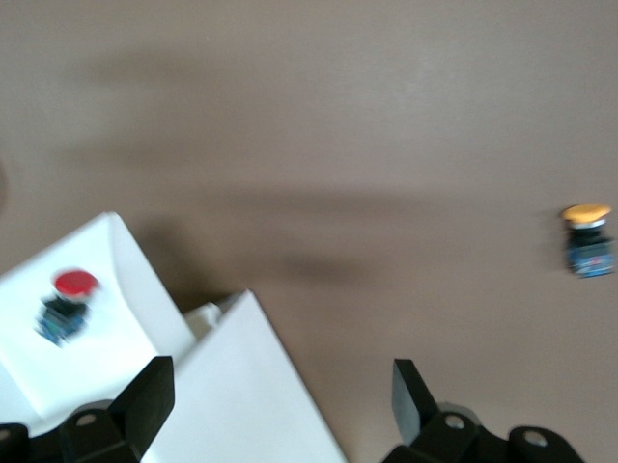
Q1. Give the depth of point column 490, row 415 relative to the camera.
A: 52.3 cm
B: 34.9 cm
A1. A

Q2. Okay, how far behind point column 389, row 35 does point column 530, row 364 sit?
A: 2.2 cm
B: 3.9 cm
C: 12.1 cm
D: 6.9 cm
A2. D

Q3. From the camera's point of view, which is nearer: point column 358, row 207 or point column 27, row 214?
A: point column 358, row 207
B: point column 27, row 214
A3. A

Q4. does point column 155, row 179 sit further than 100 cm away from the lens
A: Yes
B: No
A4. B

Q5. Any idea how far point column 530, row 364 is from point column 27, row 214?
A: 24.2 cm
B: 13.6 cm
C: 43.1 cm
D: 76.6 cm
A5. D

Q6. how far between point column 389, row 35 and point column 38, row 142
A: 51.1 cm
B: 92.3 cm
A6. A

